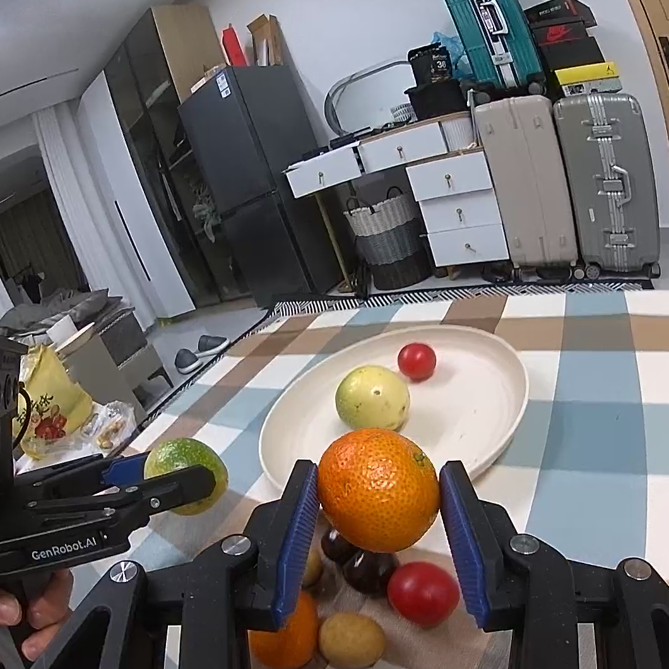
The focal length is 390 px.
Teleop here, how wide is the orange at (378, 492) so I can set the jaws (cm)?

4.3 centimeters

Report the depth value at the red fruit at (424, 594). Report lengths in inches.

6.6 inches

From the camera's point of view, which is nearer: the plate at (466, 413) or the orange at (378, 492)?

the orange

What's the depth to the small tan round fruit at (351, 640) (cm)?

15.7 centimeters

